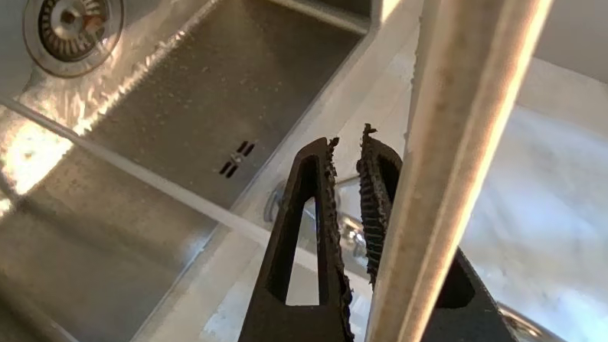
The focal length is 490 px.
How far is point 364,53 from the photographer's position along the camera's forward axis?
0.627 meters

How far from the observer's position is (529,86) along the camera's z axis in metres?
0.715

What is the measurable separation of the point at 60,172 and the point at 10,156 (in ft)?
0.177

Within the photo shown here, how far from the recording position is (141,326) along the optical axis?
0.451 metres

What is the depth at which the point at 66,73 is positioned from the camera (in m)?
0.504

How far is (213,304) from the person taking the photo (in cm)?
52.6

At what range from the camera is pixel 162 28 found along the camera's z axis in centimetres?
59.5

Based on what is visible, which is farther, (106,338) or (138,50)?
(138,50)

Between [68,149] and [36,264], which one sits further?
[68,149]

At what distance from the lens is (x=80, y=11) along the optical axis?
0.491m

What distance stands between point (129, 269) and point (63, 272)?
62 millimetres

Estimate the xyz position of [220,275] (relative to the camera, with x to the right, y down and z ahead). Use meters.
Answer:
(-0.088, 0.110, 0.518)

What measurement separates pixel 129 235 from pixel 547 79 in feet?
2.007

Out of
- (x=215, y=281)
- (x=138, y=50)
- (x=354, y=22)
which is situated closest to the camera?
(x=215, y=281)

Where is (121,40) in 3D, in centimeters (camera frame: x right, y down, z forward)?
(-20.3, -14.5, 54.9)

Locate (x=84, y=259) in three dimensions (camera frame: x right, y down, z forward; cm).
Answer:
(-21.4, 8.7, 48.0)

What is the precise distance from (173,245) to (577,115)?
1.862ft

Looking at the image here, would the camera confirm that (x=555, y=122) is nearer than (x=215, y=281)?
No

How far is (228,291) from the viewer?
0.545 m

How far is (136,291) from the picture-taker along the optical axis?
0.467 metres

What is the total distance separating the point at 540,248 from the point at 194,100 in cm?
44.2

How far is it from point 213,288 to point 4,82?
278 millimetres

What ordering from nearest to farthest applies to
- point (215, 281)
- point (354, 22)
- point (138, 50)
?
point (215, 281) < point (138, 50) < point (354, 22)
